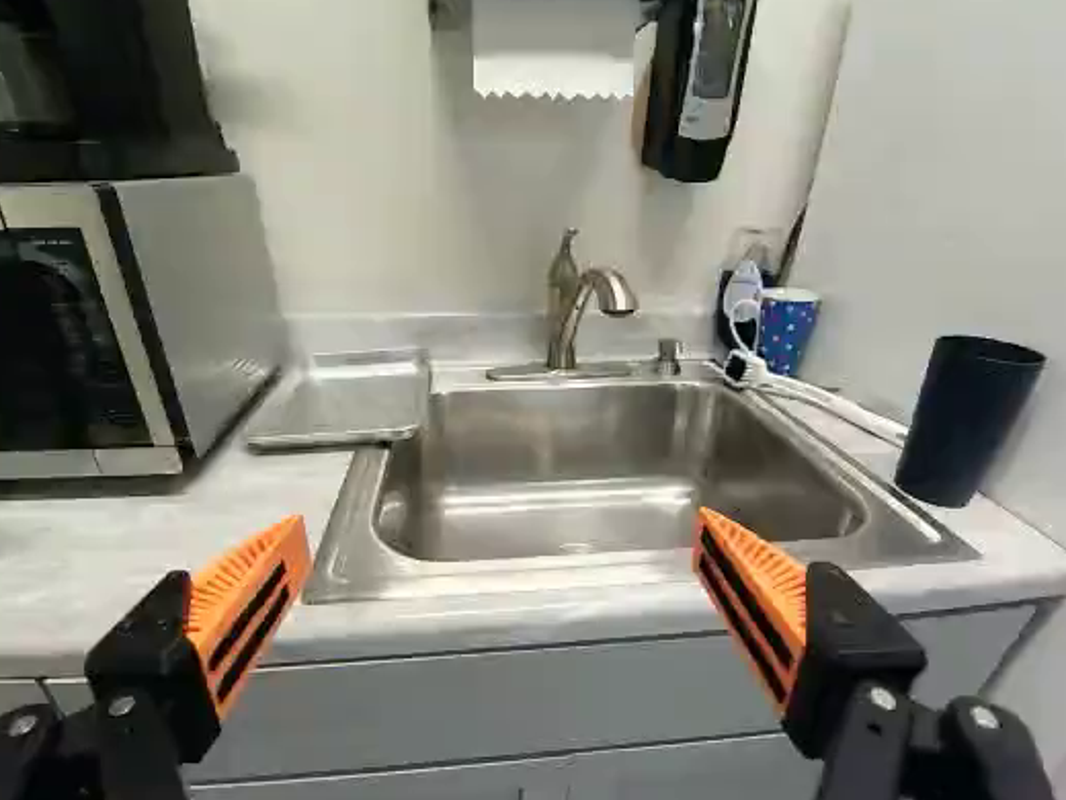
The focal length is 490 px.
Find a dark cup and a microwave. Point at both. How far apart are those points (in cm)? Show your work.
Dark cup: at (970, 417), depth ≈ 47.8 cm
Microwave: at (222, 300), depth ≈ 62.9 cm
Difference in the image plane ≈ 83.6 cm
Depth difference = 62.9 − 47.8 = 15.1 cm
Total distance = √(difference in the image plane² + depth difference²) = √(83.6² + 15.1²) = 85.0 cm
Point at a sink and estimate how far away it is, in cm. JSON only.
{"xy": [599, 483], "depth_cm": 87.5}
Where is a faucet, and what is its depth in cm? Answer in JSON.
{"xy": [570, 318], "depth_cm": 78.2}
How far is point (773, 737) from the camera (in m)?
0.510
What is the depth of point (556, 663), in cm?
42.8
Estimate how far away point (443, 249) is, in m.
0.863
